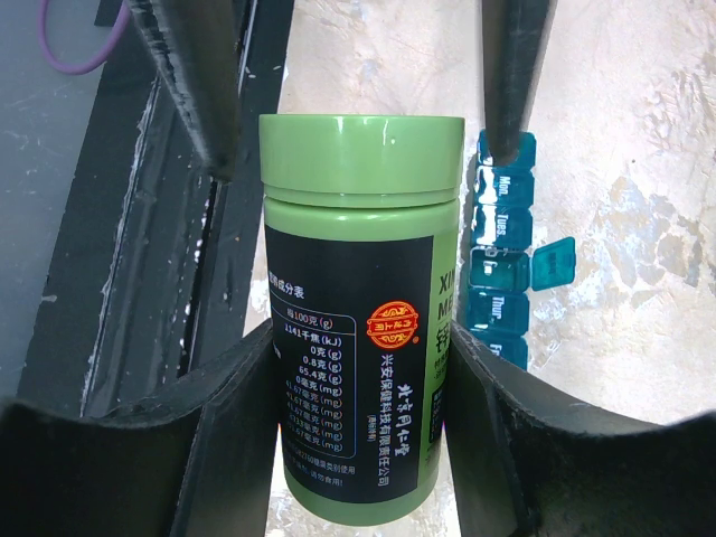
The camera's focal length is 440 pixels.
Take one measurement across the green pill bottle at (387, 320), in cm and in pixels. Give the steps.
True span ≈ 4.5 cm
Edges: (273, 319), (450, 321)
Span in the image = √((450 − 273)² + (321 − 319)²) = 177 px
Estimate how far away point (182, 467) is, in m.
0.061
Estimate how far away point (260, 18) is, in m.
0.371
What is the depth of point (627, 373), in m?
0.289
